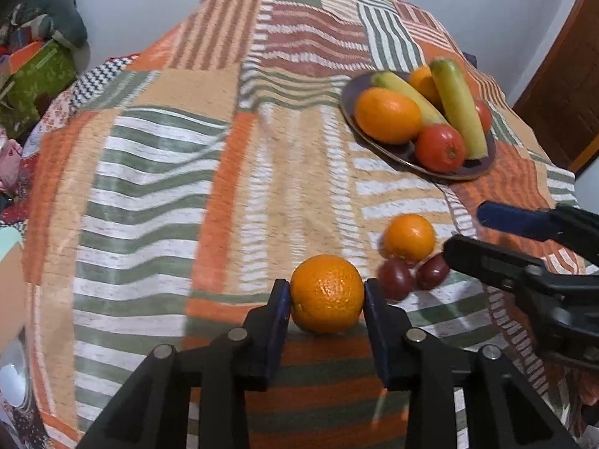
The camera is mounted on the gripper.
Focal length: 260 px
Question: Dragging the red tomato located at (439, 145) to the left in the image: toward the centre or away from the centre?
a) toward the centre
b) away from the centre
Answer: a)

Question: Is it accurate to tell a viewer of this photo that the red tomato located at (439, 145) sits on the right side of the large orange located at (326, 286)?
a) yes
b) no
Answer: a)

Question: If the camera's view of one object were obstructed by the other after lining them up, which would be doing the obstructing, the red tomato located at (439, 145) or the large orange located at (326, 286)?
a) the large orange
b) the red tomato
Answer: a)

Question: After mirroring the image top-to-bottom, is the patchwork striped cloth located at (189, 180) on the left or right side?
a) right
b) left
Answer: b)

